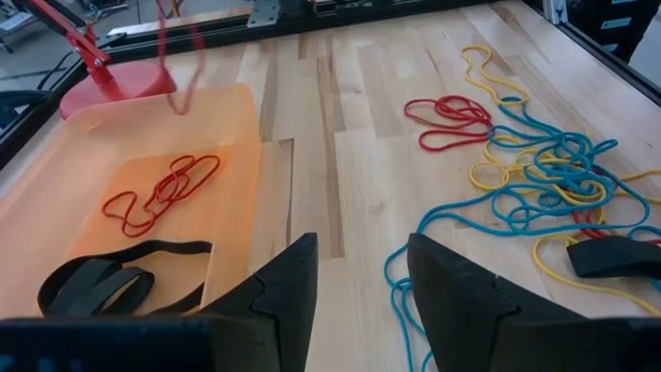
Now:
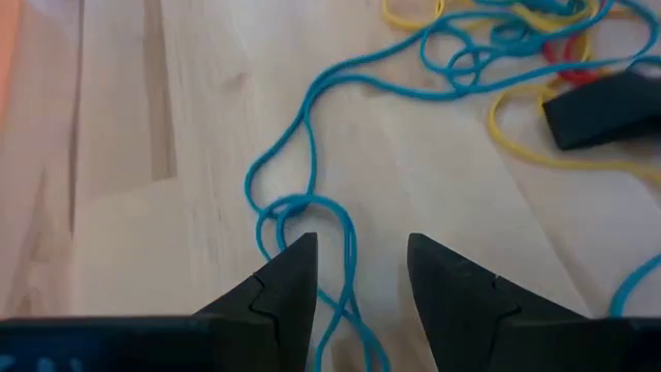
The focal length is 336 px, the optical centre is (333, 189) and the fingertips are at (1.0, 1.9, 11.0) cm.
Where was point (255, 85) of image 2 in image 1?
[390, 211]
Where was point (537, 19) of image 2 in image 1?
[567, 195]
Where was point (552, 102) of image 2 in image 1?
[571, 246]
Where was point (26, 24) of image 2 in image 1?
[263, 160]
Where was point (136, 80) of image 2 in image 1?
[322, 199]
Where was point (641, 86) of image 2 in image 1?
[633, 245]
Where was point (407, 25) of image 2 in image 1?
[484, 187]
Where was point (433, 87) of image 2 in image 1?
[498, 227]
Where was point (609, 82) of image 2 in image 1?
[613, 238]
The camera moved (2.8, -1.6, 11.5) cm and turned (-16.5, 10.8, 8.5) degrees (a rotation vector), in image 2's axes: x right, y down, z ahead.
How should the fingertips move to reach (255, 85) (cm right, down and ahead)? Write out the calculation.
In image 1: (390, 211)
Lens distortion: small
With the camera's turn undone = (390, 211) rotated by (16.5, -10.8, -8.5) degrees = (322, 109)
Shift in x = 322 - 255 = 67 px
Pixels from centre = 322 - 333 = -11 px
Depth = (focal length × move right - pixels from centre × move ahead) / shift = (336 × 2.8 - (-11) × 11.5) / 67 = (940.8 - (-126.5)) / 67 = 1067.3 / 67 = 15.9 cm
Right of the camera = (x - centre x) × depth / focal length = (255 - 333) × 15.9 / 336 = -3.7 cm
Down from the camera = (y - centre y) × depth / focal length = (85 - 189) × 15.9 / 336 = -4.9 cm
Offset = (right, down, depth) - fingertips = (-3.7, -4.9, 15.9) - (1.0, 1.9, 11.0) = (-4.7, -6.8, 4.9) cm
Would closing now pinch that exact spot? no
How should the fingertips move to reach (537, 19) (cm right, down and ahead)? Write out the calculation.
In image 1: (567, 195)
Lens distortion: small
With the camera's turn undone = (567, 195) rotated by (16.5, -10.8, -8.5) degrees = (483, 72)
Shift in x = 483 - 537 = -54 px
Pixels from centre = 483 - 333 = 150 px
Depth = (focal length × move right - pixels from centre × move ahead) / shift = (336 × 2.8 - 150 × 11.5) / (-54) = (940.8 - 1725) / (-54) = -784.2 / (-54) = 14.5 cm
Right of the camera ≈ 9.0 cm
Down from the camera ≈ -7.5 cm
Offset = (right, down, depth) - fingertips = (9.0, -7.5, 14.5) - (1.0, 1.9, 11.0) = (8.0, -9.4, 3.5) cm
Would closing now pinch that exact spot? no
